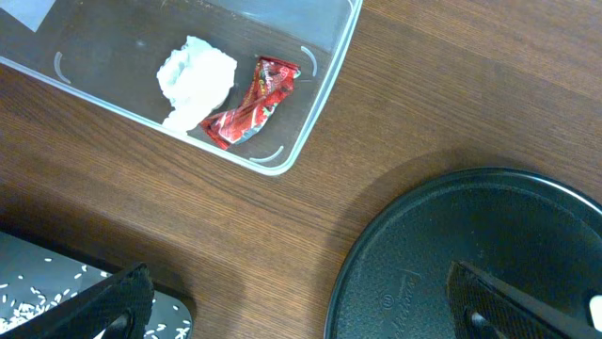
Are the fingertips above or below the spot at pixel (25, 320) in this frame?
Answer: above
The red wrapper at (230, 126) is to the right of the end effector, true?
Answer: no
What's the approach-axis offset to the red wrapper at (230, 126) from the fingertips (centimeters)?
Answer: 21.4 centimeters
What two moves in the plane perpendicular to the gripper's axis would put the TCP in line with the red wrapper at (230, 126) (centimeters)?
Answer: 6.8 centimeters to the left; 2.0 centimeters down
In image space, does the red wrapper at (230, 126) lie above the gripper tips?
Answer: yes
